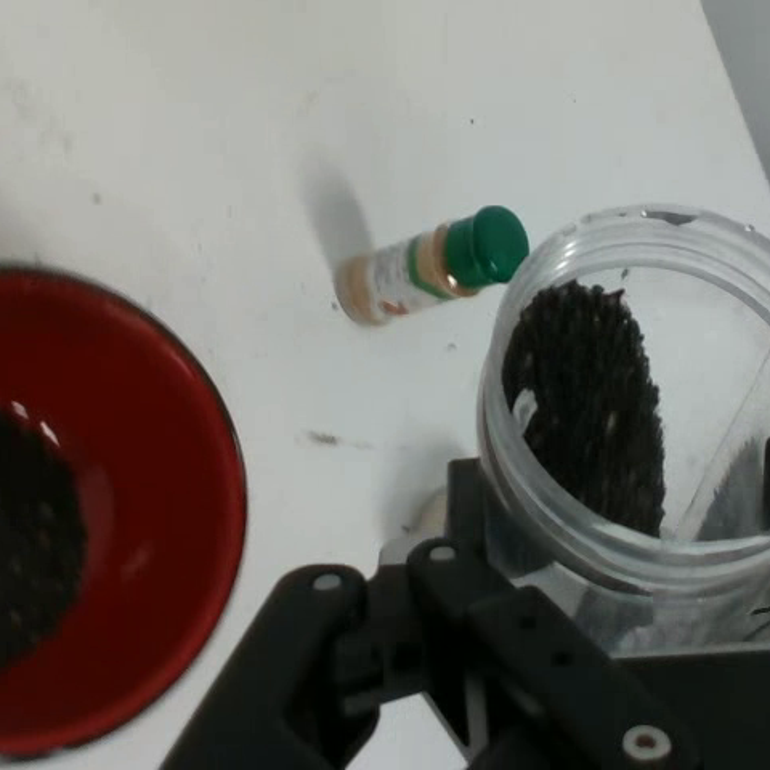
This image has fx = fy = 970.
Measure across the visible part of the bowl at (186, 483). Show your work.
True size: about 14.9 cm
Edges: (103, 287), (103, 735)
Size in pixels = 735 - 287 = 448 px
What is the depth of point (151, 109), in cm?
43.6
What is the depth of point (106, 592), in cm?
36.5
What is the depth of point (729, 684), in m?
0.113
